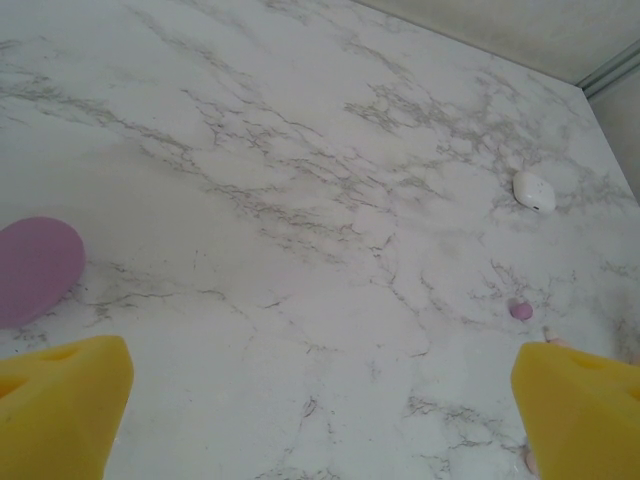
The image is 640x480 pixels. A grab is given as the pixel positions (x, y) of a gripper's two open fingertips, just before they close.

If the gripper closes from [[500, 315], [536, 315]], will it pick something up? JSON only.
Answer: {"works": true}

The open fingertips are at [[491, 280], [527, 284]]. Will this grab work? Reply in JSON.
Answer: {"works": false, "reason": "misses"}

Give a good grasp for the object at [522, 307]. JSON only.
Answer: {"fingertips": [[511, 294], [525, 331]]}

